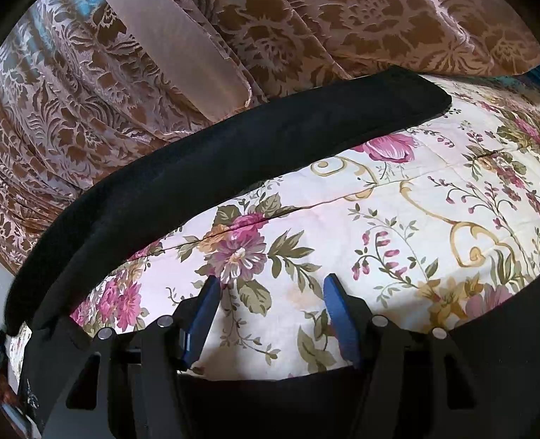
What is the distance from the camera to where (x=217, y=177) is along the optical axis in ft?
0.629

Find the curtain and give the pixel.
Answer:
[76, 113]

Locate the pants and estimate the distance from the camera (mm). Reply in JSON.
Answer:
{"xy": [234, 147], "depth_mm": 200}

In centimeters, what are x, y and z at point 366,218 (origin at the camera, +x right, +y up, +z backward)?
(6.0, 0.1, -12.5)

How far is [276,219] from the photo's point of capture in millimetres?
150

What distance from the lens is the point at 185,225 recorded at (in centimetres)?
18.2

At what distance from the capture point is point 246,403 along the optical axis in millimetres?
75

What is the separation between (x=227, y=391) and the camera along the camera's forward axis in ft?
0.271

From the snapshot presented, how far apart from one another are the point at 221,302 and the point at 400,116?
9.09 inches

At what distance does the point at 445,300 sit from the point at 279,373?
0.090 m

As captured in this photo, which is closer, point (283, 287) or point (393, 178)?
point (283, 287)

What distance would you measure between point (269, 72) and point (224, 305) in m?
0.367

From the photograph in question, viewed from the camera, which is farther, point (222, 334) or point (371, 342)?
point (222, 334)

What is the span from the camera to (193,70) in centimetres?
26.3

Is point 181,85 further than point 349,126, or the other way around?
point 181,85

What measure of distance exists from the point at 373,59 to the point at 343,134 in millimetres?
245

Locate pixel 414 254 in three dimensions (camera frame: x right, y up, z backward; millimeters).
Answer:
(78, -19, -97)

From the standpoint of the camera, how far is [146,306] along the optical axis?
13.2 cm

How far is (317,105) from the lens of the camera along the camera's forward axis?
0.212 meters
